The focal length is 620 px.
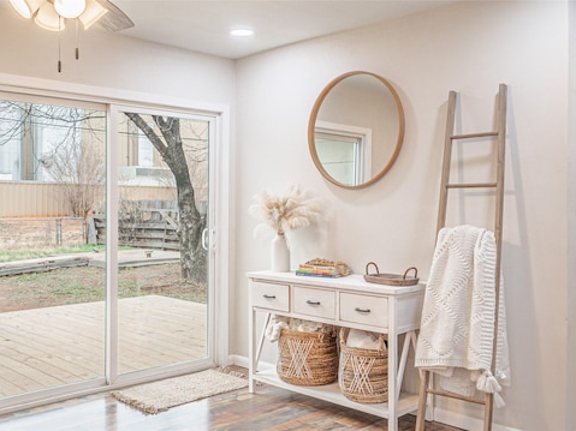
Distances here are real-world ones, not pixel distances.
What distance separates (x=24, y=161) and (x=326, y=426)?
239 cm

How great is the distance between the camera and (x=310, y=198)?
4.20 metres

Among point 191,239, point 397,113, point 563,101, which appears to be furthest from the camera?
point 191,239

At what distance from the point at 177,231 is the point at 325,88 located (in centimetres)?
149

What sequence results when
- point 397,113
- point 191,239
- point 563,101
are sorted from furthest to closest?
point 191,239
point 397,113
point 563,101

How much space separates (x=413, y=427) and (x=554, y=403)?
0.77 meters

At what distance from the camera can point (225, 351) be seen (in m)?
4.74

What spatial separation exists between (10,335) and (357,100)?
2598 mm

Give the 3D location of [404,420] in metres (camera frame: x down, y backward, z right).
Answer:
(1.19, -3.60, 0.67)

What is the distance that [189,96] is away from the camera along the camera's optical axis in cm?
447

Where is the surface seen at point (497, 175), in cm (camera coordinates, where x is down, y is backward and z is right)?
(-20, -321, 107)

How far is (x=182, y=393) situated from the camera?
4014 mm

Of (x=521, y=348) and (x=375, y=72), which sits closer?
(x=521, y=348)

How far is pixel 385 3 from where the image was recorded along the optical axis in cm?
347

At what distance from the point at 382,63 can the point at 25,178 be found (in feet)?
7.56

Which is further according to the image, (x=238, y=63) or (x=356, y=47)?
(x=238, y=63)

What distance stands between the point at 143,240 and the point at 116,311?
528mm

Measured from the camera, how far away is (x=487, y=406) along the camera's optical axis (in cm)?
308

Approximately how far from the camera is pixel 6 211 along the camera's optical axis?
364cm

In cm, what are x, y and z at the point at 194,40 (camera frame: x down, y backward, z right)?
(-120, -419, -64)

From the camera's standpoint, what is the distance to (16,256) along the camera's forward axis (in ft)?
12.1

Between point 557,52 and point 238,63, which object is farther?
point 238,63

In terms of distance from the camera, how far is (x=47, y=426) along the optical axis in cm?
340
